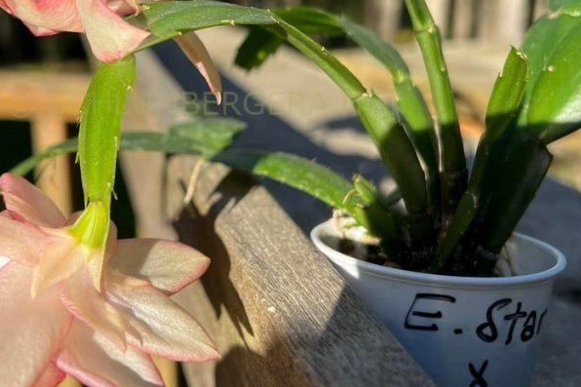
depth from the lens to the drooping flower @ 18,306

The camera's distance to the drooping flower @ 18,306 comes out to 248mm.

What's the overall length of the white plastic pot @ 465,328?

From one end to the other, the white plastic pot @ 465,328 is roughly 72mm.

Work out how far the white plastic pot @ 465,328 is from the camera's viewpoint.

Measured from the camera, the white plastic pot @ 465,328 is 310mm away.

